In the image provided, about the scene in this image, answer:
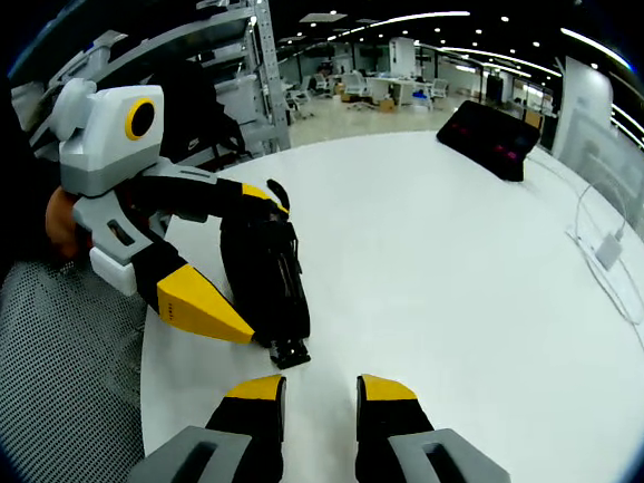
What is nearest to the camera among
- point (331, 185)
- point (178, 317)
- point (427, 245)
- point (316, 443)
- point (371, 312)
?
point (178, 317)

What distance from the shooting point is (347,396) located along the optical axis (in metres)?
0.133

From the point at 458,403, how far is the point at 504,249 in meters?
0.178

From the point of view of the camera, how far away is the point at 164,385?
0.458 ft

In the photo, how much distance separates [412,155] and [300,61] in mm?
5494

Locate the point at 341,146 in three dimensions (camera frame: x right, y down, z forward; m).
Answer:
(0.039, -0.191, 0.449)

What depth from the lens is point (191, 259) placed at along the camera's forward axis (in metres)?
0.262

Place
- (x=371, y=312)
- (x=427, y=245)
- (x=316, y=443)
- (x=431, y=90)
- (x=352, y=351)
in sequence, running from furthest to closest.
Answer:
1. (x=431, y=90)
2. (x=427, y=245)
3. (x=371, y=312)
4. (x=352, y=351)
5. (x=316, y=443)

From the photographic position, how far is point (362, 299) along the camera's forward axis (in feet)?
0.619

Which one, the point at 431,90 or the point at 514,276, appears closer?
the point at 514,276

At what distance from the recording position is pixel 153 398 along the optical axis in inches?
5.07

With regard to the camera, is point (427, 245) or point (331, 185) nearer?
point (427, 245)

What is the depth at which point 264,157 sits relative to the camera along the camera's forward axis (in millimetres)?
499

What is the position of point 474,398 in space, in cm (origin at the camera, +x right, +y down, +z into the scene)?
(10.9, 10.8, 11.3)

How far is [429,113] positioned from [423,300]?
421.6cm

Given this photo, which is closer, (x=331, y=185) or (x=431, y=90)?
(x=331, y=185)

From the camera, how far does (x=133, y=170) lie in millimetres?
127

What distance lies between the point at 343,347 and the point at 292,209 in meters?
0.186

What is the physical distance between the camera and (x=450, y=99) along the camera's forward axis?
3855 millimetres

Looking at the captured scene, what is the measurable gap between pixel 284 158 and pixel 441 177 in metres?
0.297

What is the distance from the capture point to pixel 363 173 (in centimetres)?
34.4

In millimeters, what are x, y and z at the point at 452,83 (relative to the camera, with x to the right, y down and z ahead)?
(2943, -3662, 3867)

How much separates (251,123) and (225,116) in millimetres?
302
